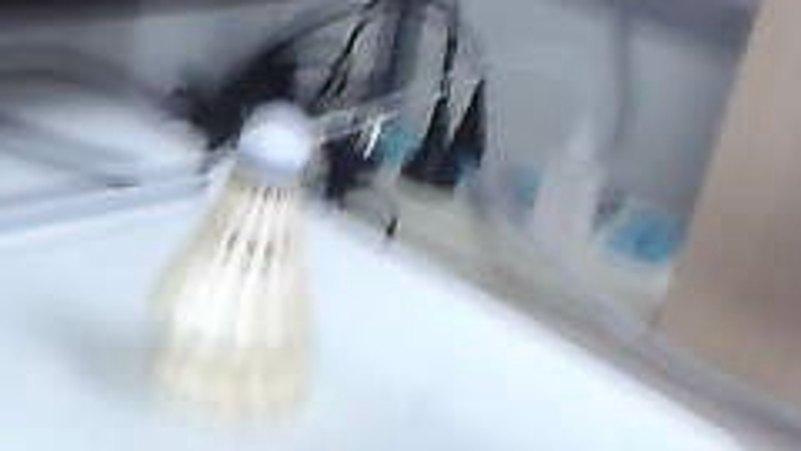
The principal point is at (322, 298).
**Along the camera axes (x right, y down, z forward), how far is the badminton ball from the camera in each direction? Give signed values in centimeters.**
(-3.3, 0.2, 55.2)

